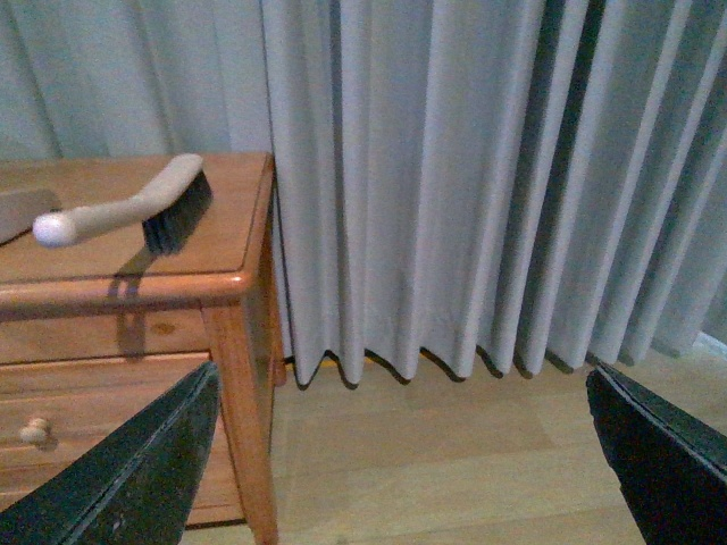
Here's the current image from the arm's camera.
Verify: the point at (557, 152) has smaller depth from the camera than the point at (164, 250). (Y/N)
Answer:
N
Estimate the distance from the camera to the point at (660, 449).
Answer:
7.8 cm.
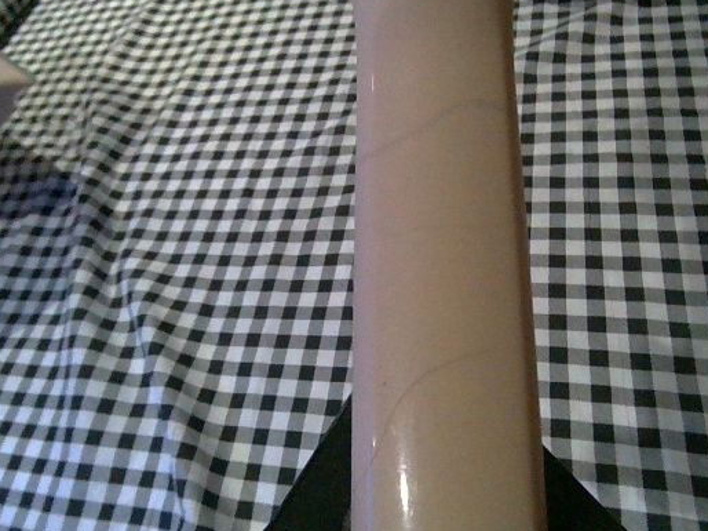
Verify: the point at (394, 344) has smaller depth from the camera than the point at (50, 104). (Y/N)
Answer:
Y
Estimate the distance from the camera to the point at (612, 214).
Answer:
34.6 cm.
